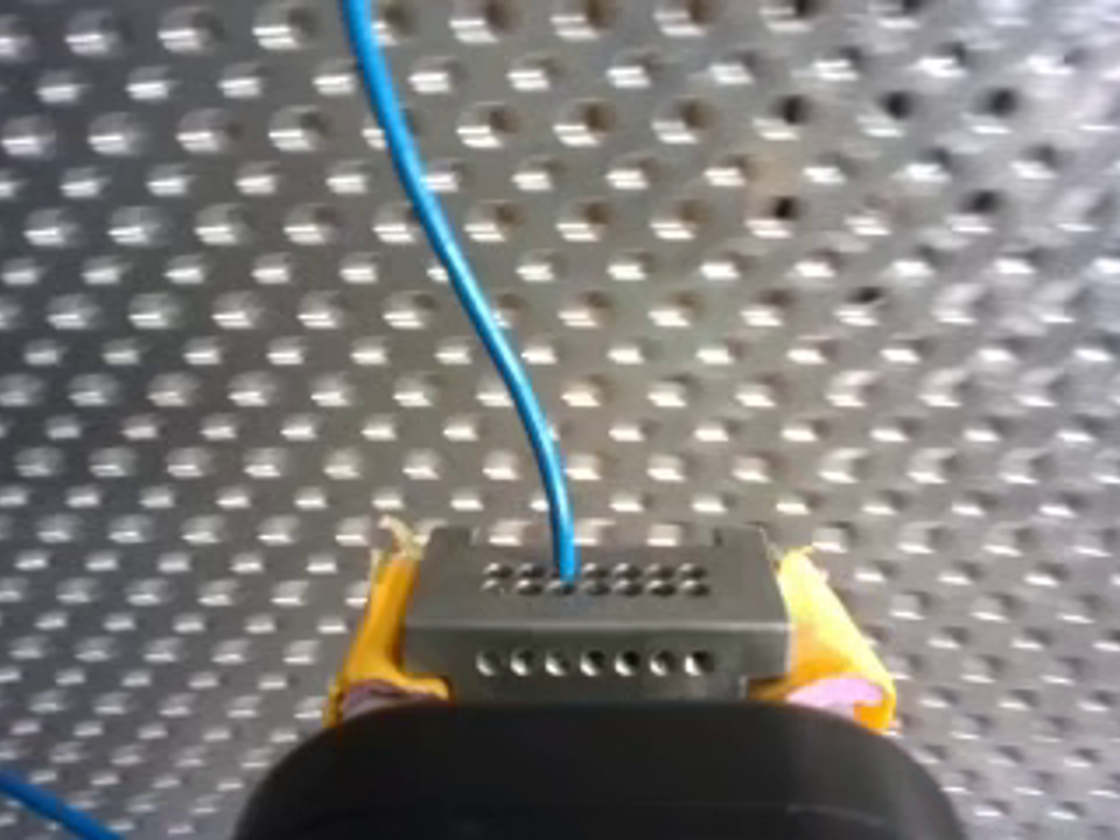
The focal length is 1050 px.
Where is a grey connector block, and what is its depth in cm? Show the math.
Location: (663, 628)
Edges: (407, 616), (785, 616)
Apparent span = 785 - 407 = 378 px
True span ≈ 4.1 cm
Depth = focal length * true span / apparent span = 1050 * 4.1 / 378 = 11.4 cm
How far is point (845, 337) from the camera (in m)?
0.230
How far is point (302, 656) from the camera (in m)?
0.291
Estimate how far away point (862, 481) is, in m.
0.247
